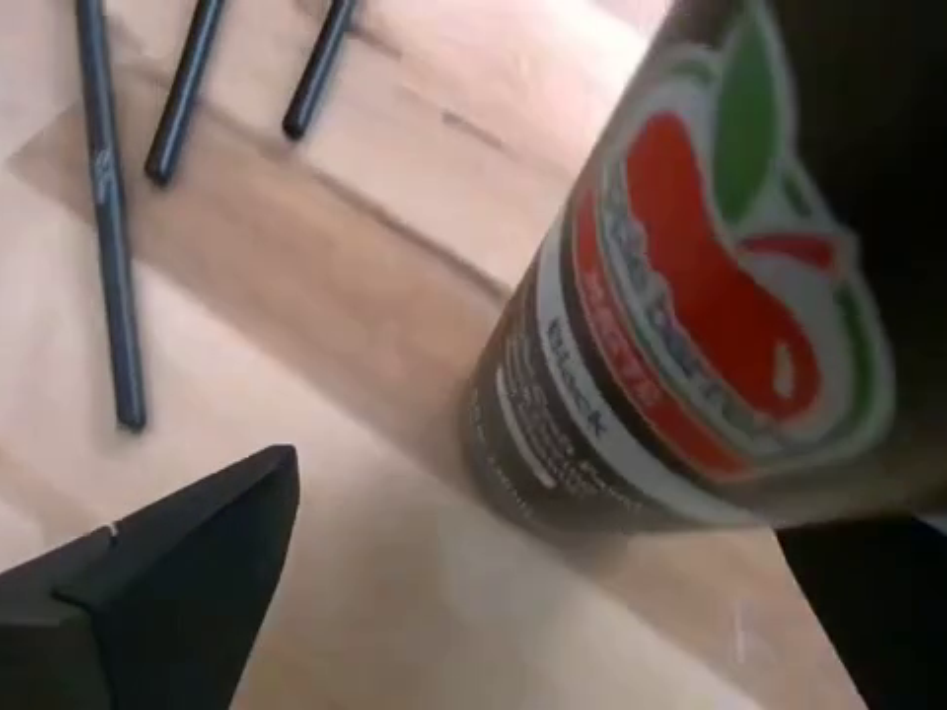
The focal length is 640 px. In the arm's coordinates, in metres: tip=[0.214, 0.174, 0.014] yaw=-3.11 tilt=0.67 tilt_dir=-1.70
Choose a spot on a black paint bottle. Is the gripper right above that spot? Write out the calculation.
Black paint bottle: pixel (667, 338)
Going straight down, the gripper lands at: (544, 463)
Offset right in the image ≈ 0.000 m
Offset up in the image ≈ 0.005 m
Image right, in the arm's axes = (cos(yaw), sin(yaw)) = (cos(-3.11), sin(-3.11)) = (-1.000, -0.032)
Image up, in the arm's axes = (-sin(yaw), cos(yaw)) = (0.032, -1.000)
Move = offset right · image right + offset up · image up = 0.000 · (-1.000, -0.032) + 0.005 · (0.032, -1.000) = (0.000, -0.005) m
New position = tip + move = (0.214, 0.174) + (0.000, -0.005) = (0.214, 0.169) m
Length of the move = √(0.000² + (-0.005)²) = 0.005 m
Lined up (within 0.02 m)? 0.005 < 0.02, so yes
